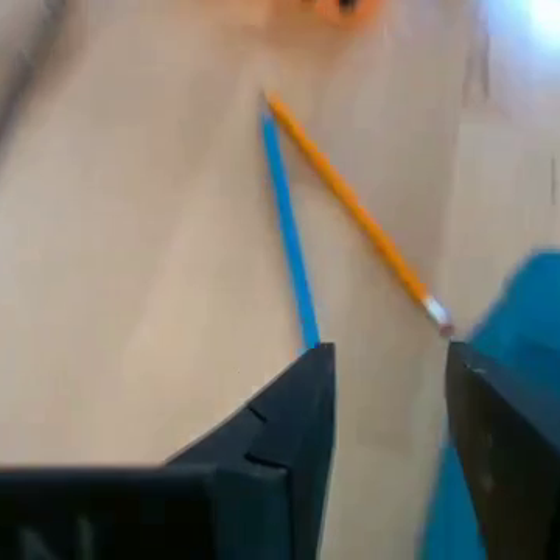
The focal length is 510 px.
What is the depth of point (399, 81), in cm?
32.6
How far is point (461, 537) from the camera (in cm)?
21.7
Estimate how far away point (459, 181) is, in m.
0.301
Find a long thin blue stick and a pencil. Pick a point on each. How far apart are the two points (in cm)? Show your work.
Long thin blue stick: at (274, 161), depth: about 27.5 cm
Pencil: at (327, 171), depth: about 27.7 cm
Gap across the image: about 2.9 cm
Depth gap = 27.7 - 27.5 = 0.2 cm
Straight-line distance = sqrt(gap across the image^2 + depth gap^2) = sqrt(2.9^2 + 0.2^2) = 2.9 cm
